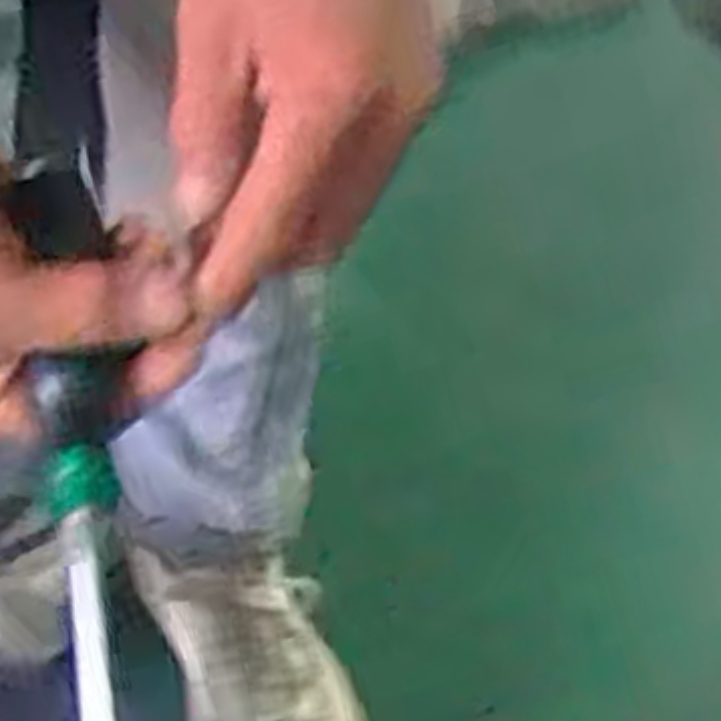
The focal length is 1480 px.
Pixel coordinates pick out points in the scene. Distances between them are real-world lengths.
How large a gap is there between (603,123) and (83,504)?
1.085 metres

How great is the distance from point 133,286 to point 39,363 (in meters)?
0.039

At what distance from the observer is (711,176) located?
1.436 meters

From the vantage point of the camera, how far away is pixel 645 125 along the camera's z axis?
1463 millimetres

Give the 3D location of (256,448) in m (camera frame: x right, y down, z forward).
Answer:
(-0.060, 0.051, 0.851)

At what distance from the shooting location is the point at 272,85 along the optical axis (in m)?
0.444

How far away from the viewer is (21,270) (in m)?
0.443

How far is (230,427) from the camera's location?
836 mm

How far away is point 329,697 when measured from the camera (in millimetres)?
941

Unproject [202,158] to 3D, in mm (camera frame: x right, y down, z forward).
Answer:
(-49, -62, 462)

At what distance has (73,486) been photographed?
44.7 centimetres

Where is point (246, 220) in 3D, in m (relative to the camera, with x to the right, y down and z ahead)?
(-0.035, -0.042, 0.449)

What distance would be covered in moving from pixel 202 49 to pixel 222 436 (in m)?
0.405

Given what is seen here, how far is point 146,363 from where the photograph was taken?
1.531ft

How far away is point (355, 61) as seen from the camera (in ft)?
1.480
